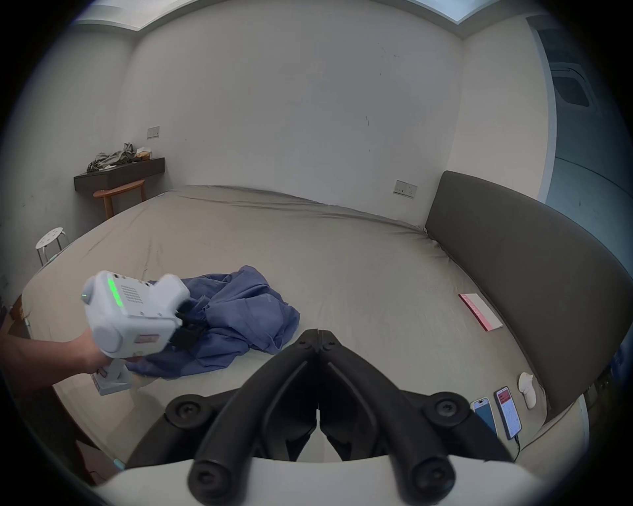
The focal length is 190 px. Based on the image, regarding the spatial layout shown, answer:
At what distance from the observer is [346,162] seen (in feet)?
3.88

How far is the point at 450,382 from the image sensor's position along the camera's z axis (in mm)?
294

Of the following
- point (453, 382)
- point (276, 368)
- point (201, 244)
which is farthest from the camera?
point (201, 244)

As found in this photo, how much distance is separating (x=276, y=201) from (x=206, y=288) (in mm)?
846

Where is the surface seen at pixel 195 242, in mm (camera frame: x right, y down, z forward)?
(-439, -39, 597)

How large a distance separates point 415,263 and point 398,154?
0.82 m

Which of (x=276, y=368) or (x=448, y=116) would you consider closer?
(x=276, y=368)

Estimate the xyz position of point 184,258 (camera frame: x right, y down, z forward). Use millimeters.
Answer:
(-422, 16, 509)

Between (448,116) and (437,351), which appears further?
(448,116)

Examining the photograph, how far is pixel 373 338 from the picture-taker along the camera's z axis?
40.2cm

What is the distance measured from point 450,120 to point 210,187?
190.9 cm

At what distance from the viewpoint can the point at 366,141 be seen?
3.608 ft

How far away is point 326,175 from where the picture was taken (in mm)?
1237

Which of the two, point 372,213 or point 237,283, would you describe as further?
point 372,213

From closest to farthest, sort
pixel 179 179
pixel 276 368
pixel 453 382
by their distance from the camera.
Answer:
pixel 276 368
pixel 453 382
pixel 179 179

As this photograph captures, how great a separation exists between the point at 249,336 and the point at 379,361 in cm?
27.5

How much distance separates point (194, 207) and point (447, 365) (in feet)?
4.13

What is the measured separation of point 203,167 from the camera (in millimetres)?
1216

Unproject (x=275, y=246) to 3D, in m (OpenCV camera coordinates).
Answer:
(-0.150, -0.025, 0.677)

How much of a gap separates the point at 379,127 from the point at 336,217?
714mm

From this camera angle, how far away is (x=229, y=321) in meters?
0.29

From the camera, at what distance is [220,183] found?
50.67 inches

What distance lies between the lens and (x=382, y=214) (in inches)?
53.16
